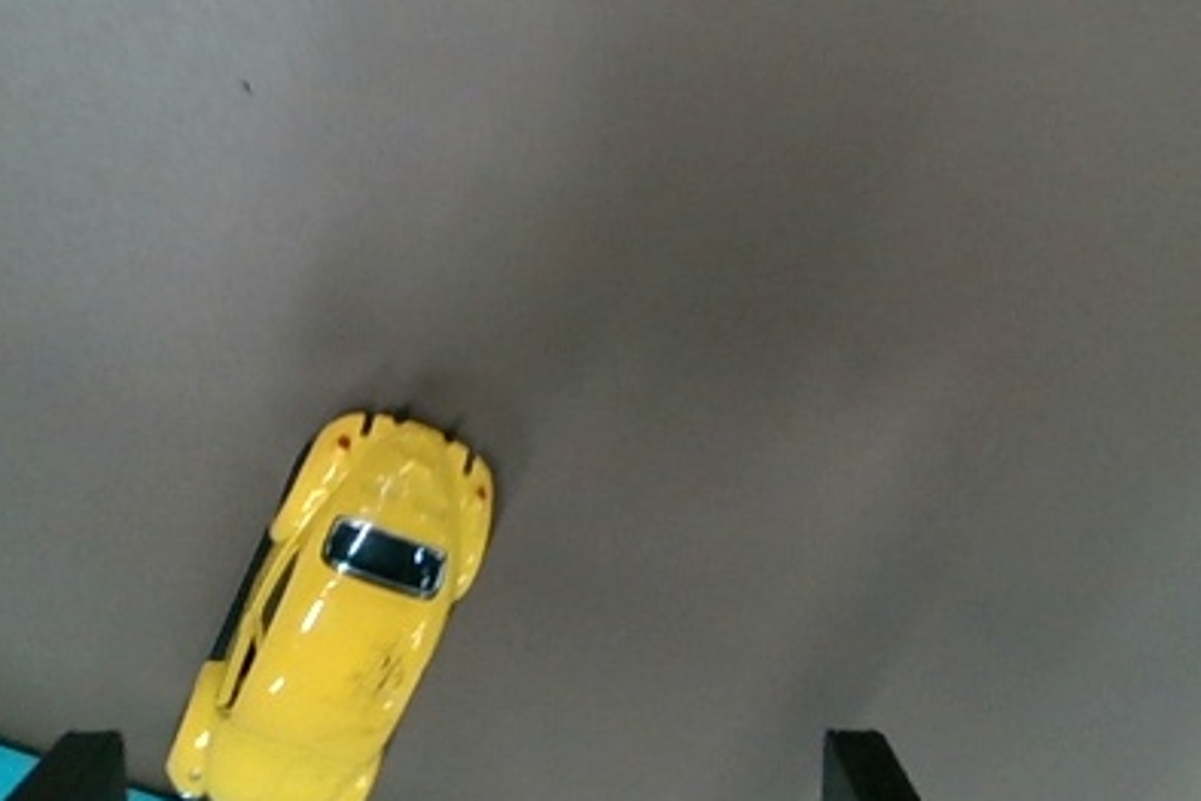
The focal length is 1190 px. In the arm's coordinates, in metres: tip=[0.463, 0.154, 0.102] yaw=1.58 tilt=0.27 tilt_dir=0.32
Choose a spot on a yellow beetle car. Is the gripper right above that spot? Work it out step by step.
Yellow beetle car: at (376, 540)
Where the gripper would land: (462, 410)
Offset right in the image ≈ -0.019 m
Offset up in the image ≈ -0.014 m
Image right, in the arm's axes = (cos(yaw), sin(yaw)) = (cos(1.58), sin(1.58)) = (-0.009, 1.000)
Image up, in the arm's axes = (-sin(yaw), cos(yaw)) = (-1.000, -0.009)
Move = offset right · image right + offset up · image up = -0.019 · (-0.009, 1.000) + (-0.014) · (-1.000, -0.009) = (0.014, -0.019) m
New position = tip + move = (0.463, 0.154) + (0.014, -0.019) = (0.477, 0.135) m
Distance to move = √(0.014² + (-0.019)²) = 0.024 m
Lined up (within 0.02 m)? 0.024 ≥ 0.02, so no
